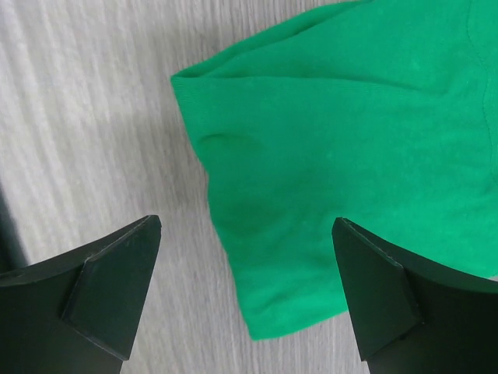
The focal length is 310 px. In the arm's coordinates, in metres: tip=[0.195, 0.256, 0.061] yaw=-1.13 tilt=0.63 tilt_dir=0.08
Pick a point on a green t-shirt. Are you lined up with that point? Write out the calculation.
Green t-shirt: pixel (353, 112)
Where the gripper would land if it went straight down: (228, 197)
Offset right in the picture: about 0.073 m
Offset up in the picture: about 0.052 m
Picture right, in the arm's axes = (cos(yaw), sin(yaw)) = (cos(-1.13), sin(-1.13)) = (0.427, -0.904)
Picture up, in the arm's axes = (-sin(yaw), cos(yaw)) = (0.904, 0.427)
Move = offset right * picture right + offset up * picture up = 0.073 * (0.427, -0.904) + 0.052 * (0.904, 0.427) = (0.078, -0.044) m
Goal = tip + move = (0.195, 0.256) + (0.078, -0.044) = (0.273, 0.212) m
Length of the move = sqrt(0.078^2 + (-0.044)^2) = 0.090 m
Lined up (within 0.02 m)? 0.090 >= 0.02, so no
